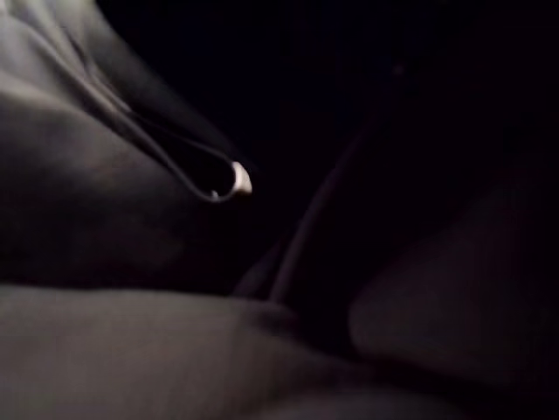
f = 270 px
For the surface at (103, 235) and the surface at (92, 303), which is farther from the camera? surface at (103, 235)
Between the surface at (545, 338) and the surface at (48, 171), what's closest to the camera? surface at (545, 338)
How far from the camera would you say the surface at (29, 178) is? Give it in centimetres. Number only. 6.9
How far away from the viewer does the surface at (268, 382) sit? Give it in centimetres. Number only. 5.0
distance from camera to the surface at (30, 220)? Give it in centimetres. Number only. 7.0
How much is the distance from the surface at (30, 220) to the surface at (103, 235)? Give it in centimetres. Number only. 1.6
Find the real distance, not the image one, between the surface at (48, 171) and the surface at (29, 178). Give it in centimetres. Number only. 0.4
